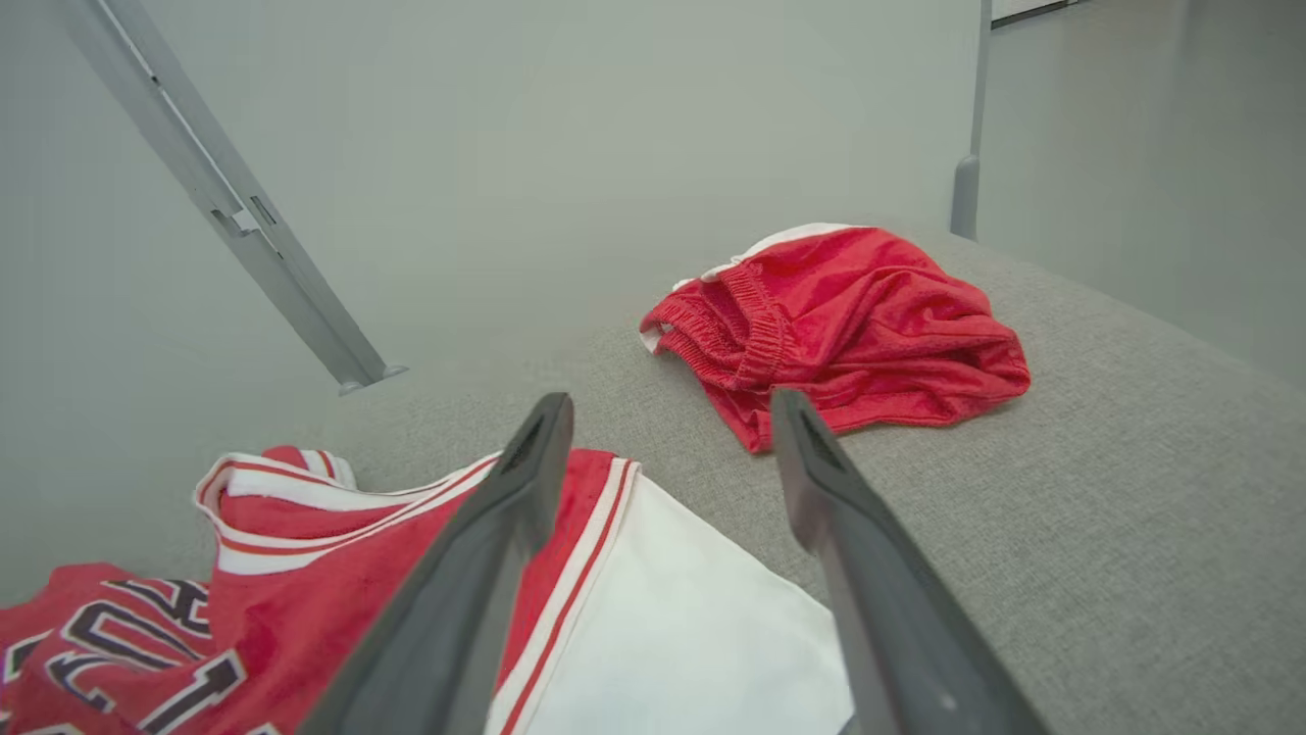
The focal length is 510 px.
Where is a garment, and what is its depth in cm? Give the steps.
Location: (832, 317)
Endpoints: (677, 354), (990, 308)
Span in the image = √((990 - 677)² + (354 - 308)²) = 316 px
Physical span ≈ 15.9 cm
Depth = focal length × physical span / span in the image = 510 × 15.9 / 316 = 25.7 cm
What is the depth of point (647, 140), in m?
0.66
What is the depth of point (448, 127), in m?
0.59
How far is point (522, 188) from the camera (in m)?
0.65
